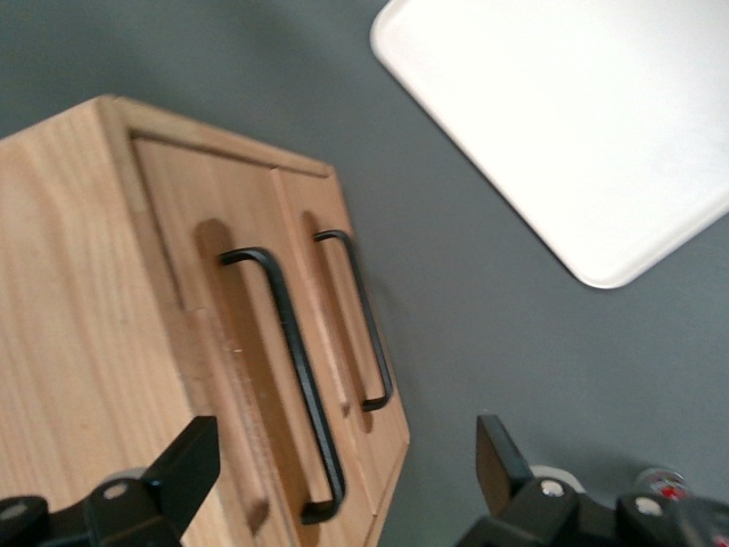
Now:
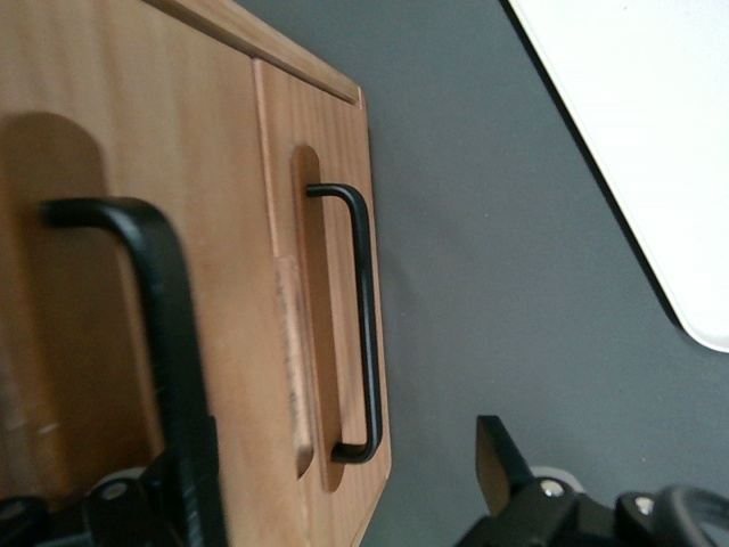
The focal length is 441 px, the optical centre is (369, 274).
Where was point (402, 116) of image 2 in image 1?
[362, 179]
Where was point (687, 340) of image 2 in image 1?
[585, 287]
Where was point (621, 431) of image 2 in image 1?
[562, 362]
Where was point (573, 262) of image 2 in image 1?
[498, 252]
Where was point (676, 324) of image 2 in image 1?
[574, 277]
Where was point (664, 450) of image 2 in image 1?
[594, 368]
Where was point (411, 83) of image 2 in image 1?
[364, 156]
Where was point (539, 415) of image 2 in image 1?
[504, 365]
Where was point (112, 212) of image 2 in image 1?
[249, 251]
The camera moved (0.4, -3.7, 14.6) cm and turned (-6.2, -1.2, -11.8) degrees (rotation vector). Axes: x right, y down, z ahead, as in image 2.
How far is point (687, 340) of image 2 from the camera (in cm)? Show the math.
Same point in image 1: (585, 287)
Lens distortion: small
With the camera's turn undone = (585, 287) rotated by (6.2, 1.2, 11.8) degrees = (593, 285)
Parallax in x = 593 - 687 = -94 px
Pixels from centre = 593 - 369 = 224 px
Depth = (focal length · move right - pixels from centre · move ahead) / parallax = (441 · 0.4 - 224 · 14.6) / (-94) = (176.4 - 3270.4) / (-94) = -3094 / (-94) = 32.9 cm
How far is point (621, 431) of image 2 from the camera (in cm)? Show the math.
Same point in image 1: (562, 362)
Lens distortion: small
With the camera's turn undone = (562, 362) rotated by (6.2, 1.2, 11.8) degrees = (552, 352)
Parallax in y = 352 - 431 = -79 px
Pixels from centre = 352 - 274 = 78 px
Depth = (focal length · move down - pixels from centre · move ahead) / parallax = (441 · (-3.7) - 78 · 14.6) / (-79) = (-1631.7 - 1138.8) / (-79) = -2770.5 / (-79) = 35.1 cm
